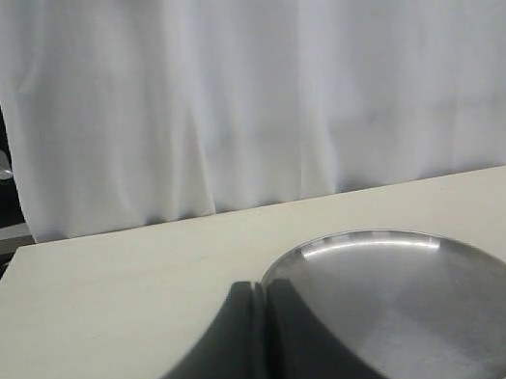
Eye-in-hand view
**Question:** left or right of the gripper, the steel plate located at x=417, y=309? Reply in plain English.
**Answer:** Looks like right.

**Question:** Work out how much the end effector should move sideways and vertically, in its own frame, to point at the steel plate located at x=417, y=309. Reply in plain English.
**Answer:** It's 142 millimeters right and 167 millimeters down.

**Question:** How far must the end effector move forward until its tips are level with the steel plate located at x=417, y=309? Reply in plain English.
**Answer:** It's 278 millimeters.

